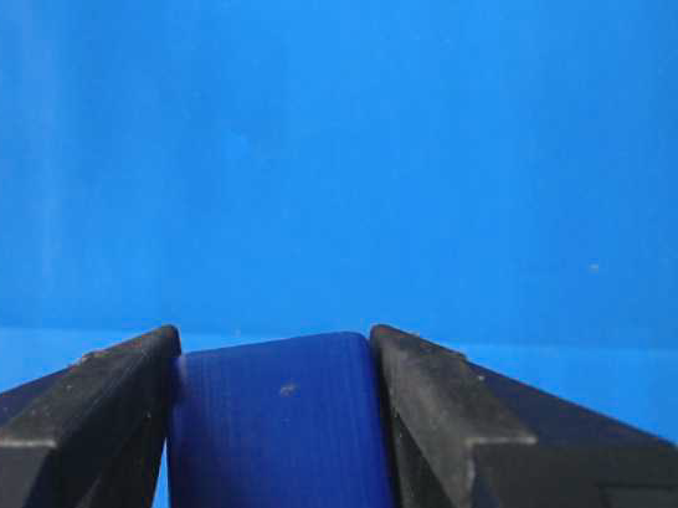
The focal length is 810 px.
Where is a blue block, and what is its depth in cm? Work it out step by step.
Pixel: (278, 458)
Edges: (169, 478), (385, 449)
Span in the image = sqrt((385 - 169)**2 + (478 - 449)**2) = 218 px
Actual span ~ 3.4 cm
Distance from the camera = focal length * actual span / span in the image = 810 * 3.4 / 218 = 12.6 cm
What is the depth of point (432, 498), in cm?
12.3
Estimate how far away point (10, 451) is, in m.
0.09
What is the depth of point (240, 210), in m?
0.38
